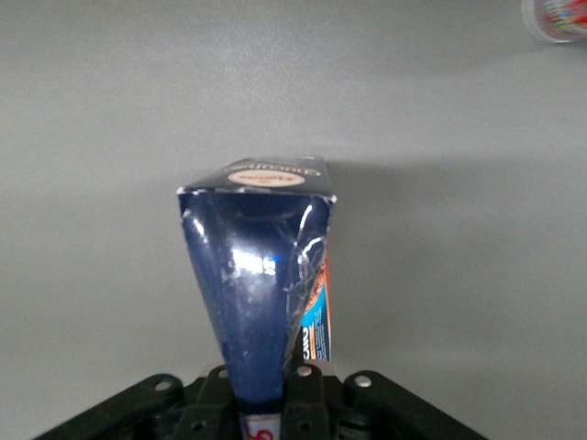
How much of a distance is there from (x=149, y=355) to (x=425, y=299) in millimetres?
254

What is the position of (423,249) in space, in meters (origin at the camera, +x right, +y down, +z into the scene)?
(0.102, 0.020, 0.284)

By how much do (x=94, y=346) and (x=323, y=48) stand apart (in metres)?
0.329

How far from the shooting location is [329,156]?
10.61 inches

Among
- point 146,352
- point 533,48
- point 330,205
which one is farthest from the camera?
point 146,352

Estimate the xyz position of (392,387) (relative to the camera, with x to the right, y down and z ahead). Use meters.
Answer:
(0.029, 0.048, 0.106)

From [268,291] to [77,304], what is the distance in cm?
30.6

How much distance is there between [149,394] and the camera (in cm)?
10.3

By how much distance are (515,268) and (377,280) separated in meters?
0.110

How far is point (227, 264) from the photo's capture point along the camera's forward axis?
0.089 m

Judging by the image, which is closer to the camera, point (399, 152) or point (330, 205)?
point (330, 205)

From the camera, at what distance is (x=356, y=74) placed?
256mm

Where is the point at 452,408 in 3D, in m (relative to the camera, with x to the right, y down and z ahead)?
(0.139, 0.163, 0.314)

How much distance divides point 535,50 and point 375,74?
109 mm

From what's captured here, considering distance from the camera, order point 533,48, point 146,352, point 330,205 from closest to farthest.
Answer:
point 330,205
point 533,48
point 146,352

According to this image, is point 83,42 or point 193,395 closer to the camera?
point 193,395

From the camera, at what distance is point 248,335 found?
0.093 m

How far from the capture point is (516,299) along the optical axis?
0.953 ft

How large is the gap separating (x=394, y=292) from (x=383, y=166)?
10.4 centimetres

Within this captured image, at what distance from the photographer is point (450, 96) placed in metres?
0.255

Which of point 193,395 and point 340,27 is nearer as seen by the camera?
point 193,395

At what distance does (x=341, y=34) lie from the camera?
251 millimetres

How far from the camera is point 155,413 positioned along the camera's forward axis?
0.101 m
